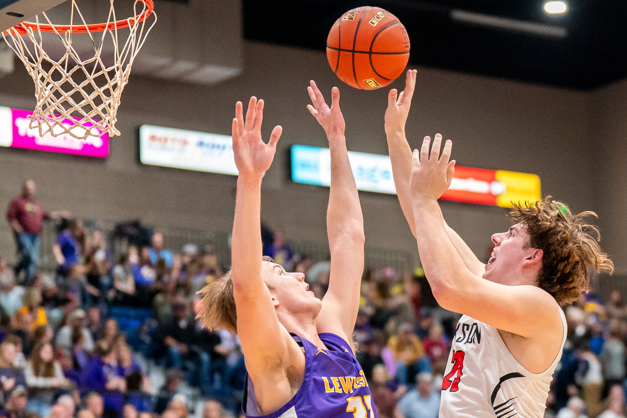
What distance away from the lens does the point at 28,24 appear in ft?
14.7

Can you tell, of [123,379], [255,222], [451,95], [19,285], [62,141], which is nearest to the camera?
[255,222]

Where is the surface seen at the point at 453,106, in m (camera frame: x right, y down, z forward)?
(3.09, -2.25, 18.28)

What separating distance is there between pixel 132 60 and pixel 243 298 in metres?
1.96

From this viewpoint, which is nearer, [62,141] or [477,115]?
[62,141]

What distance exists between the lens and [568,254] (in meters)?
3.41

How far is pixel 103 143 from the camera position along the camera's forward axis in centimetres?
1452

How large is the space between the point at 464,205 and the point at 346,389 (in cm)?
1470

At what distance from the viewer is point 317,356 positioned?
337 cm

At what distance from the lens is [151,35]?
1376 centimetres

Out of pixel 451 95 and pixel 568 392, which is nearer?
pixel 568 392

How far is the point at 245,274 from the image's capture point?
119 inches

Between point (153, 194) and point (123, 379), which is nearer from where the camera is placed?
point (123, 379)

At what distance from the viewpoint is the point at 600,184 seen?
19.1m

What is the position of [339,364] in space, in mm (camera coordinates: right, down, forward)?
(107, 644, 3439)

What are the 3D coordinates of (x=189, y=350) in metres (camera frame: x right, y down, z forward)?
(-1.56, 1.79, 10.48)

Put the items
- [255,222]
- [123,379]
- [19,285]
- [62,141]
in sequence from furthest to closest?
[62,141], [19,285], [123,379], [255,222]

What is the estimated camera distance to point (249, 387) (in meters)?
3.35

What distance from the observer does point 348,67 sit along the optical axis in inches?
178

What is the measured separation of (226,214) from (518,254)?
1236 centimetres

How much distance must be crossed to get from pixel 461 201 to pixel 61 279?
9.41 metres

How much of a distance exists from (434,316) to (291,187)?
3.93m

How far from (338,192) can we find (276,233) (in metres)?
9.37
